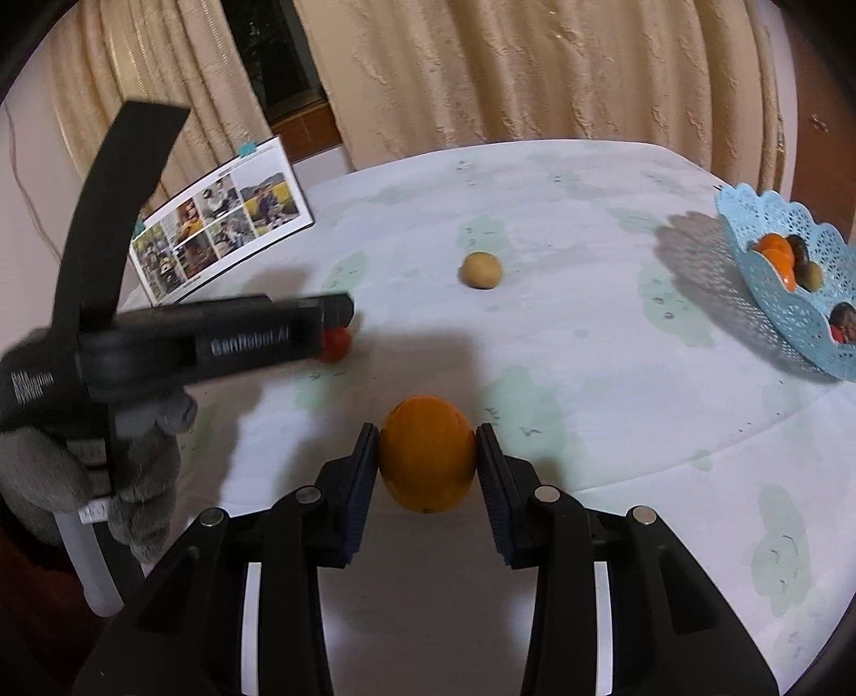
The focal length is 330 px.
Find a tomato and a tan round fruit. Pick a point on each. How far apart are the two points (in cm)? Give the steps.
Tomato: at (337, 339), depth ≈ 19.5 cm
Tan round fruit: at (482, 269), depth ≈ 20.5 cm
Offset across the image ≈ 10.1 cm
Depth offset = 20.5 − 19.5 = 1.0 cm
Distance = √(offset across the image² + depth offset²) = √(10.1² + 1.0²) = 10.1 cm
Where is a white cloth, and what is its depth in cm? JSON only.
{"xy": [622, 361], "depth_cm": 14.9}
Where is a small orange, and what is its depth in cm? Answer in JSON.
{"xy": [426, 453], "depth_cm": 10.3}
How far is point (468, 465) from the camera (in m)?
0.11
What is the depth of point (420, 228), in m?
0.31
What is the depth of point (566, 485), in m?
0.12
